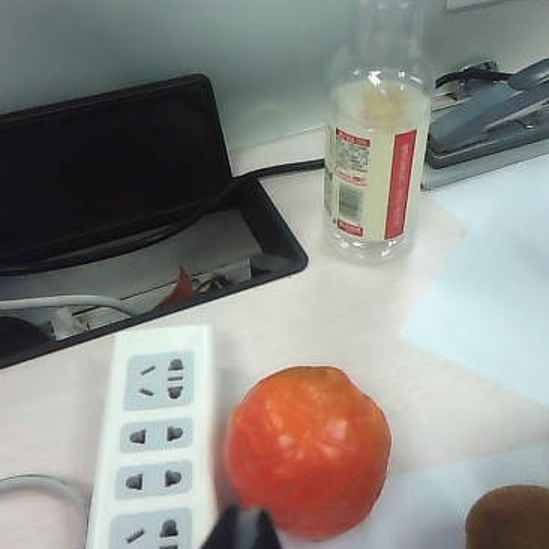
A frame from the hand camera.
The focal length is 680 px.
Question: Current distance from fingertips to the white power strip? I need it in inches.
Answer: ~9.5 inches

